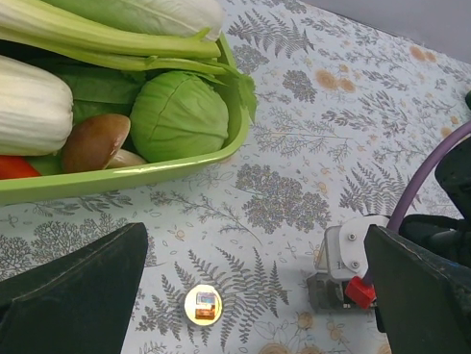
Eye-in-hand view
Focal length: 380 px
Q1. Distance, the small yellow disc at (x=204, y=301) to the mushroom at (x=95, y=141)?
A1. 17.3 cm or so.

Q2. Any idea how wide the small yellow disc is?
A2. Best guess: 3.5 cm.

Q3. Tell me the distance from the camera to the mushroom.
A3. Approximately 32.0 cm.

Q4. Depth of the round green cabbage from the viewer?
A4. Close to 33.8 cm.

